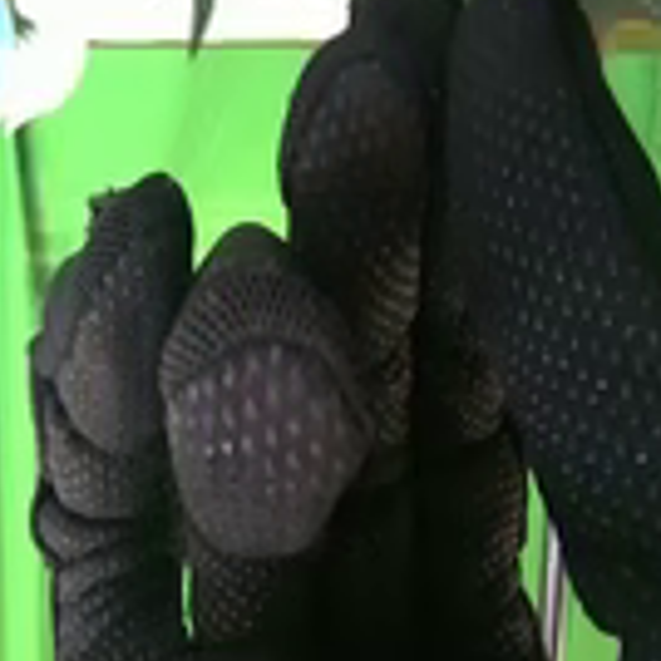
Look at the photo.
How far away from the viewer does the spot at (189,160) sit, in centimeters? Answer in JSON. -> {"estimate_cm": 112.8}
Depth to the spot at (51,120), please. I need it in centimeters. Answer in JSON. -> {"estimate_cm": 114.1}
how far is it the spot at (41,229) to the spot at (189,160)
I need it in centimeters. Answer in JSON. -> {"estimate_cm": 34.3}
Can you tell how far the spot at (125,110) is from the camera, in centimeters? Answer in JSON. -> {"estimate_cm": 112.9}
